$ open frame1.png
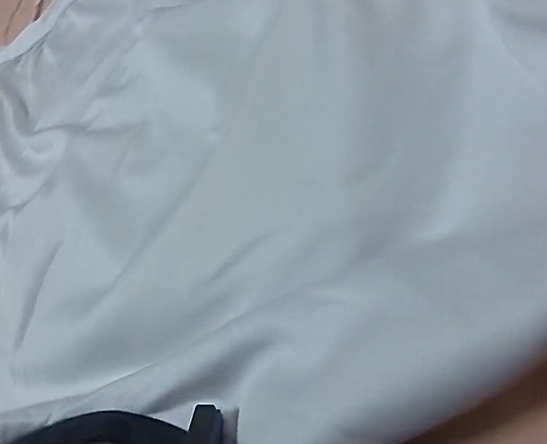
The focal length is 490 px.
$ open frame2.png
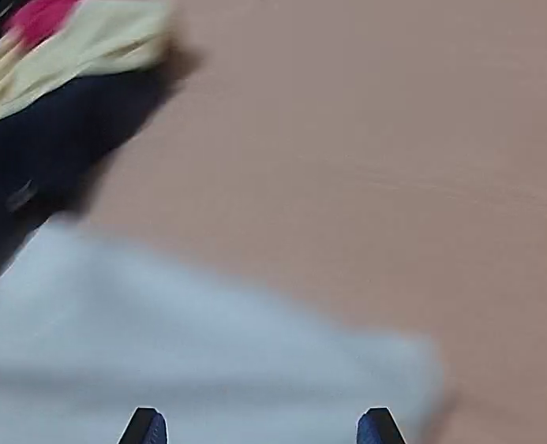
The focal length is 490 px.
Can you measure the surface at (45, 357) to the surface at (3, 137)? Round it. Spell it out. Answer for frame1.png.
Twenty-five centimetres.
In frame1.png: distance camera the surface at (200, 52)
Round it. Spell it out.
Twenty-one centimetres.
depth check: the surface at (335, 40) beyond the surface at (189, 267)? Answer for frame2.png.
Yes.
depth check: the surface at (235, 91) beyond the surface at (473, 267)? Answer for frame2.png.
Yes.
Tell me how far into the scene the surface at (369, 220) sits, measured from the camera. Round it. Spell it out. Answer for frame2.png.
Twenty-two centimetres.
